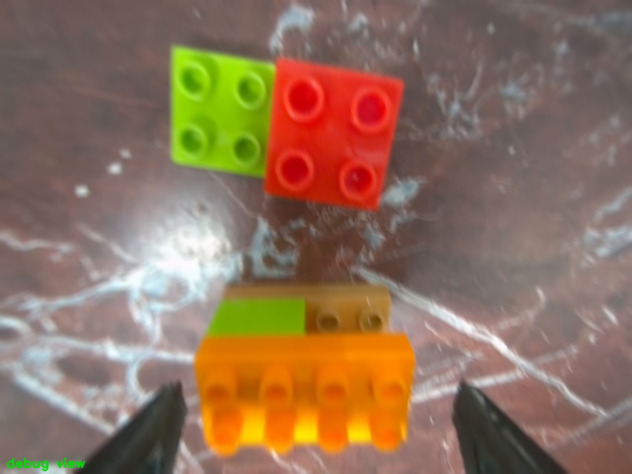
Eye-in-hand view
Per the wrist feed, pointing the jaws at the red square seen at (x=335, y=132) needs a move up.
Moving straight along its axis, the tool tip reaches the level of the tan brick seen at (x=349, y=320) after 1.0 in.
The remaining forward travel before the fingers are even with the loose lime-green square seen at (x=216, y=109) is 1.4 in.
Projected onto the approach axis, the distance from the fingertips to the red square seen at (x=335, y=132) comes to 0.7 in.
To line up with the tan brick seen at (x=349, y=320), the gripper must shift right.
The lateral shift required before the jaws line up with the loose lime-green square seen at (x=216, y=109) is 1.2 in to the left.
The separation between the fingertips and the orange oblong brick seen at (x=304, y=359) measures 0.6 in.
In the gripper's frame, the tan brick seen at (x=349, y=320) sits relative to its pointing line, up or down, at 0.3 in up.
